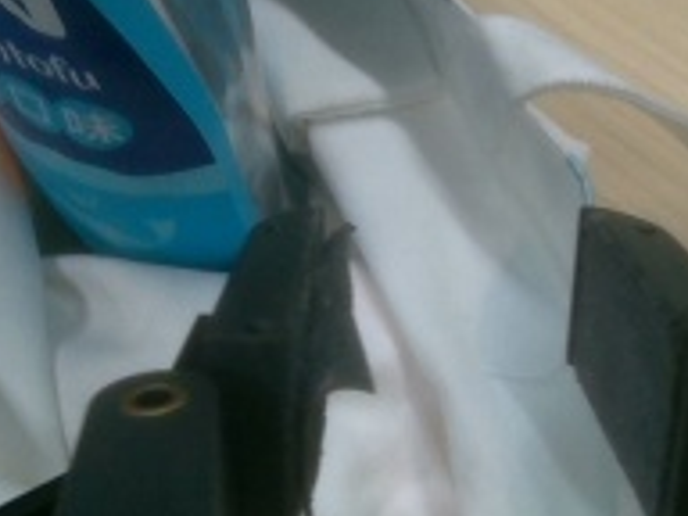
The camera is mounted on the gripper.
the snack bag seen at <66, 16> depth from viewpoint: 5.8 in
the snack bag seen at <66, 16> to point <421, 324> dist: 4.0 in
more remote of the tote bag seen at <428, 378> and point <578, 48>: Point <578, 48>
